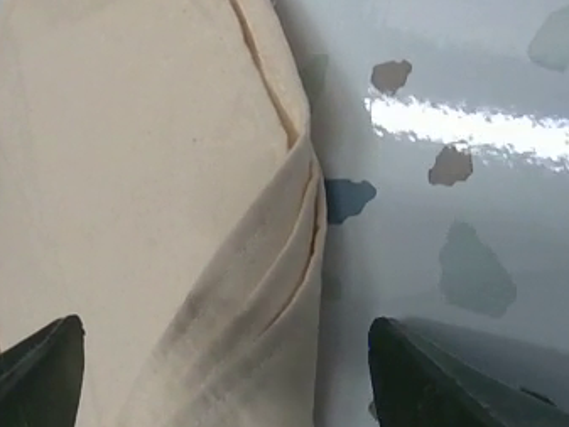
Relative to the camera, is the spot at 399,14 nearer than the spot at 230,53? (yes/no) yes
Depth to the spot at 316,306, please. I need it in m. It's 0.157 meters away.
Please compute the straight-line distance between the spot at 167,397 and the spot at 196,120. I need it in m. About 0.079 meters, straight-line.
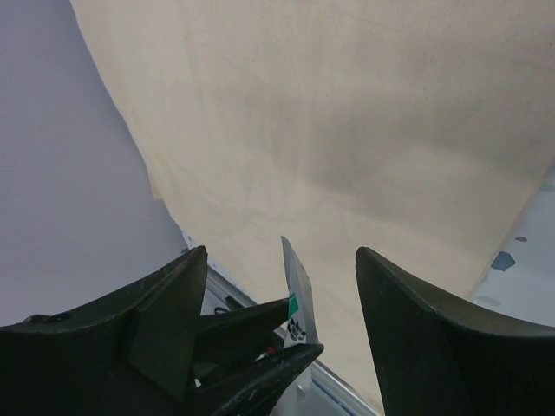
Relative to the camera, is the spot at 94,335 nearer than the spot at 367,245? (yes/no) yes
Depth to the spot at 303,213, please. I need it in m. It's 0.314 meters away.
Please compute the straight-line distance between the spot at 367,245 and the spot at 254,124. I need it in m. About 0.142 meters, straight-line.
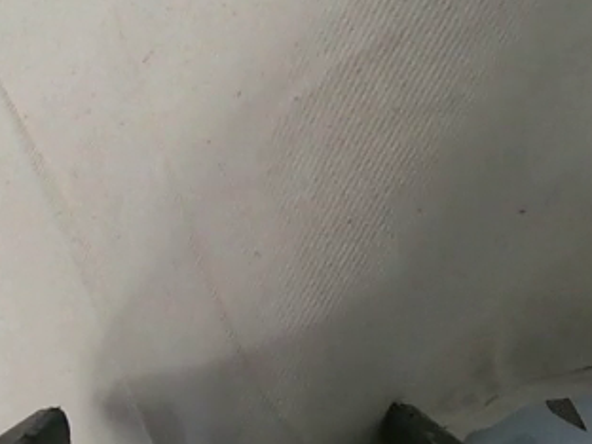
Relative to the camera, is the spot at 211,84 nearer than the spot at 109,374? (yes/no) yes
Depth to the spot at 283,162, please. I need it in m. It's 0.115 meters away.
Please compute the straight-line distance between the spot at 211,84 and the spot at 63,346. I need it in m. About 0.069 meters, straight-line.
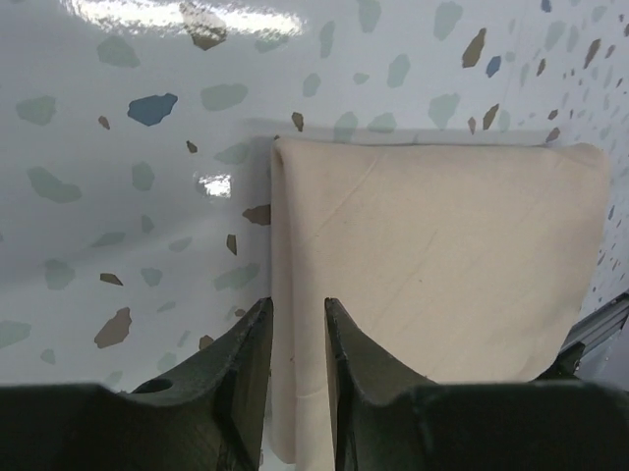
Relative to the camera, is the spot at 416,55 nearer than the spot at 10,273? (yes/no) no
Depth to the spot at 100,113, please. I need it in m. It's 0.142 meters away.
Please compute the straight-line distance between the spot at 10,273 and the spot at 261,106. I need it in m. About 0.122 meters, straight-line.
